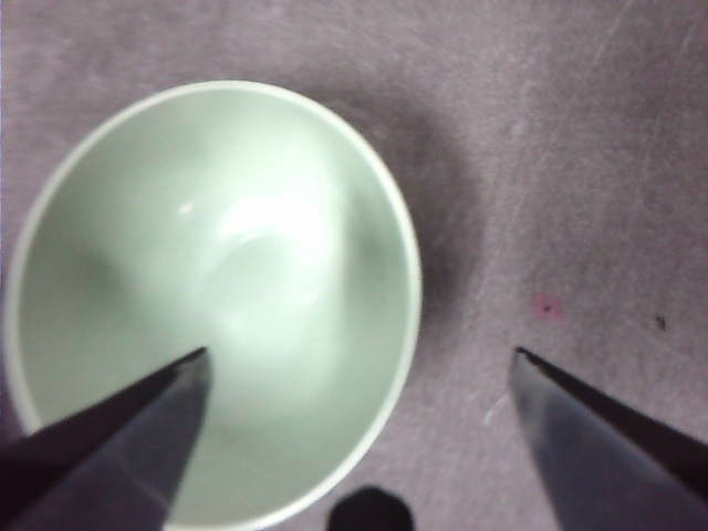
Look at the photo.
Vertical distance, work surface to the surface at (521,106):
0 cm
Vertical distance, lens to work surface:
20 cm
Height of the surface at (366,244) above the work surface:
2 cm
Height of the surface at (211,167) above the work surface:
3 cm
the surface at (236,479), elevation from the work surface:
5 cm
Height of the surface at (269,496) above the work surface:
6 cm
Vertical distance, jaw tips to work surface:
6 cm
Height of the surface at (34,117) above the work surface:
0 cm
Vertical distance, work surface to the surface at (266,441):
3 cm
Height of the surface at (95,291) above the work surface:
4 cm
